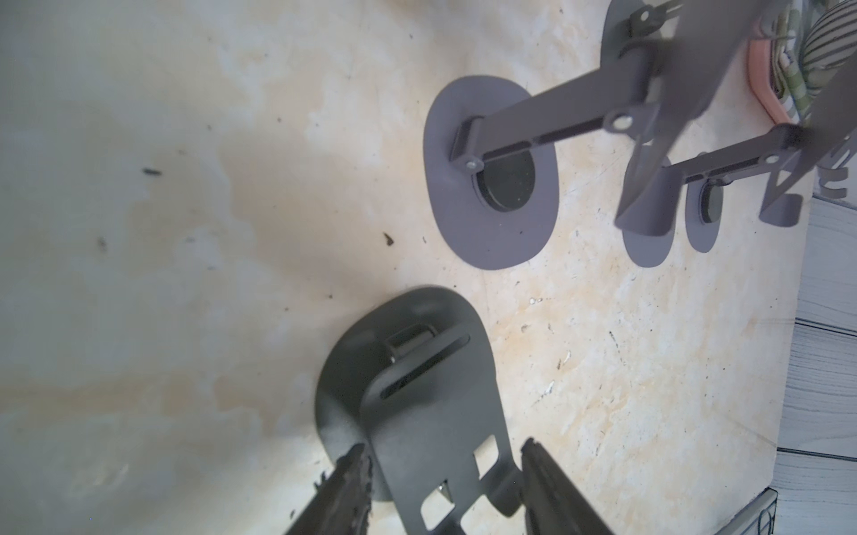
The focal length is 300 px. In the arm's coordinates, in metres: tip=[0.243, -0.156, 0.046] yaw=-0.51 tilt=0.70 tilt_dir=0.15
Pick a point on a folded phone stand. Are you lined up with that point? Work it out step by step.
Folded phone stand: at (418, 394)
Spot straight below the gripper: (406, 422)
Gap right in the picture ≈ 0.005 m
Gap up in the picture ≈ 0.009 m
Picture right, in the arm's axes = (cos(yaw), sin(yaw)) = (cos(-0.51), sin(-0.51)) = (0.873, -0.488)
Picture up, in the arm's axes = (-sin(yaw), cos(yaw)) = (0.488, 0.873)
Move = gap right × picture right + gap up × picture up = 0.005 × (0.873, -0.488) + 0.009 × (0.488, 0.873) = (0.009, 0.005) m
New position = tip + move = (0.243, -0.156) + (0.009, 0.005) = (0.252, -0.151) m
Distance to move = √(0.009² + 0.005²) = 0.010 m
Lined up (within 0.02 m)? 0.010 < 0.02, so yes
